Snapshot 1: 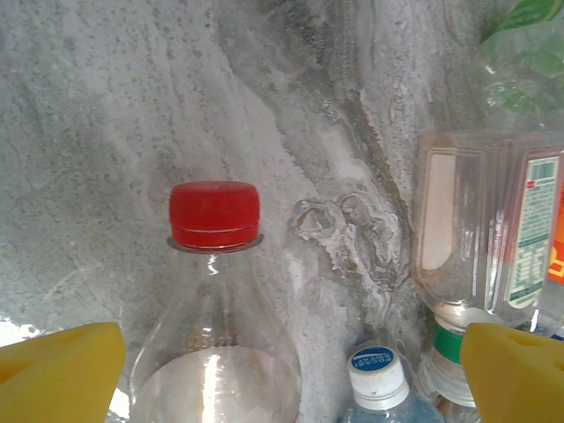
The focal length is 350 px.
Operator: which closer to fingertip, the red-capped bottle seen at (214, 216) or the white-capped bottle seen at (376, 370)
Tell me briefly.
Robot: It would be the red-capped bottle.
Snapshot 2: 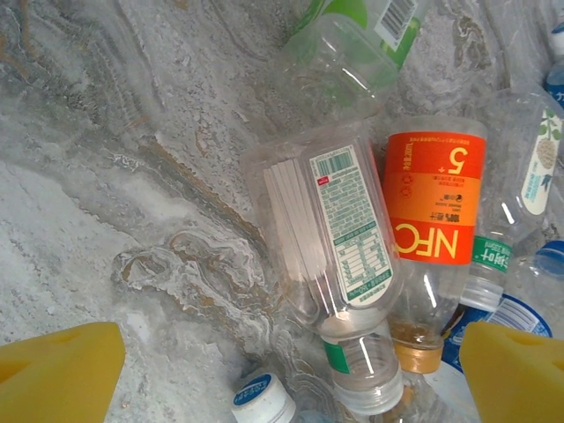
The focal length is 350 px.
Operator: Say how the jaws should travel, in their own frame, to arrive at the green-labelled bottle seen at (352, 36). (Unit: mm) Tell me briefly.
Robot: That's 30 mm to the right, 77 mm up and 119 mm forward.
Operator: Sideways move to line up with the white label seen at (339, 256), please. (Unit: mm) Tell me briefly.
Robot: Maybe 23 mm to the right.
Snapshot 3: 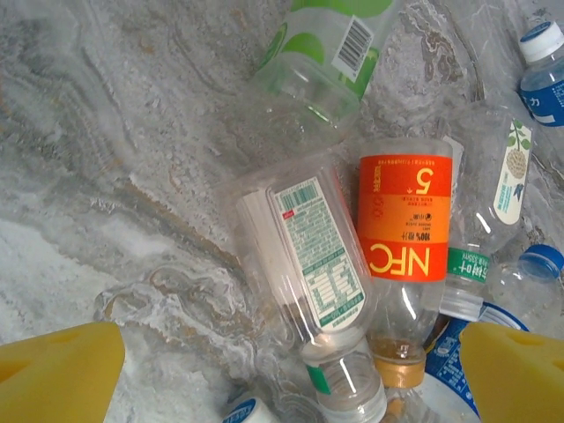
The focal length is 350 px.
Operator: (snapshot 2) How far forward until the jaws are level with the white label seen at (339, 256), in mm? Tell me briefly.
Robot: Something like 69 mm.
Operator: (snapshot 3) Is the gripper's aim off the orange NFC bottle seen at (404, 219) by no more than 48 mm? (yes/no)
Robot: no
